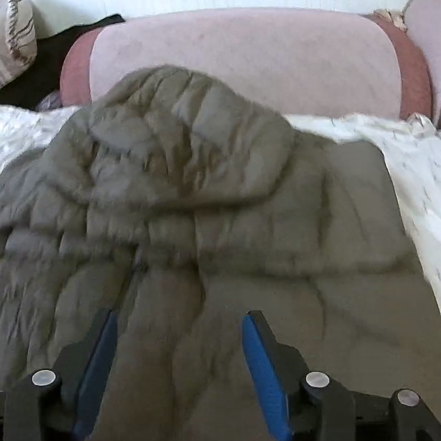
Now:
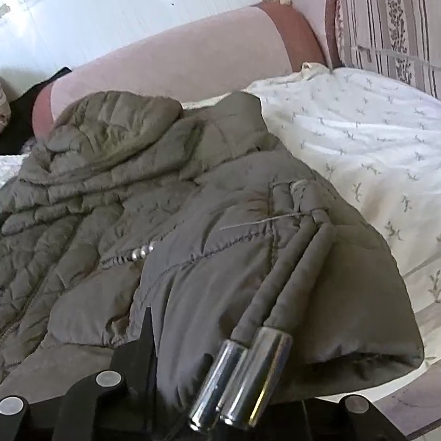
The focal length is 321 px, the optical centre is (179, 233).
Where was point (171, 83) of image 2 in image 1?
[259, 80]
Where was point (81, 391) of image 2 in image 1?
on the gripper
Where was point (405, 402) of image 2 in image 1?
out of view
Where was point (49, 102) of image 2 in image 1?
[88, 55]
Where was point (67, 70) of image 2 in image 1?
[119, 19]
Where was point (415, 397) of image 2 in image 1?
out of view
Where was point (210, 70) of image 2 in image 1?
[309, 81]
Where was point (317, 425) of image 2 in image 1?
on the gripper
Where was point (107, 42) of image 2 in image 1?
out of view
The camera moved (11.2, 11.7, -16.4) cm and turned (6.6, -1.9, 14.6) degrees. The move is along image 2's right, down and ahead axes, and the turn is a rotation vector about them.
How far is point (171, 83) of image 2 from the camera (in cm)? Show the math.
Match in image 1: (259, 80)
Lens distortion: too large to triangulate
Depth by eye: about 71.2 cm
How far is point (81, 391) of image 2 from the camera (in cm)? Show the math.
Match in image 1: it moves with the camera, so can't triangulate
Depth by eye: about 7.0 cm
